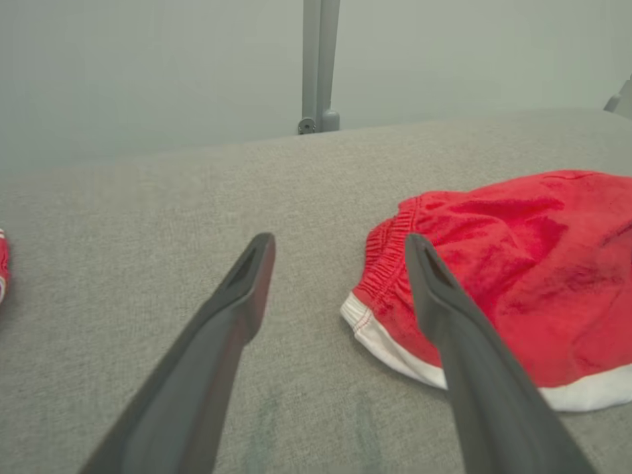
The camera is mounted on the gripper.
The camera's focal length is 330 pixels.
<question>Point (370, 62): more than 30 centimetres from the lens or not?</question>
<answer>Yes</answer>
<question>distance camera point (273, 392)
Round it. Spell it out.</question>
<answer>Eighteen centimetres</answer>
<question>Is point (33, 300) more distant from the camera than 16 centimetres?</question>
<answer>Yes</answer>
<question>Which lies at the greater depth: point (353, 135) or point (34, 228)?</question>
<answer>Point (353, 135)</answer>
